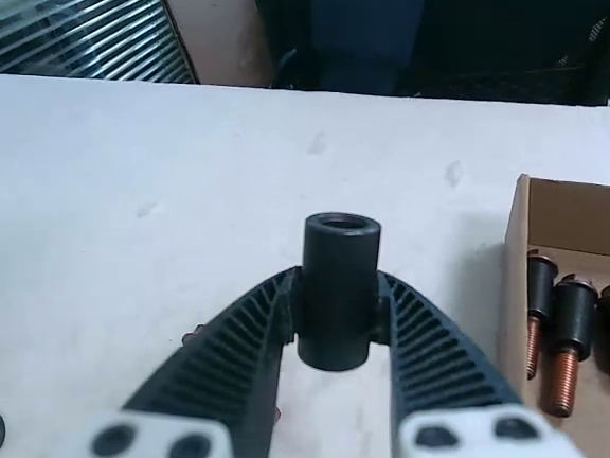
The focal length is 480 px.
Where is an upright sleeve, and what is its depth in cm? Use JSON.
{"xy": [341, 244], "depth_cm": 11.8}
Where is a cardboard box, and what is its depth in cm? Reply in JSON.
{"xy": [593, 215], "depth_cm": 26.0}
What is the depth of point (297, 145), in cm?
38.4
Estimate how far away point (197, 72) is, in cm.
128.1
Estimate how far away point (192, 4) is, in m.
1.24
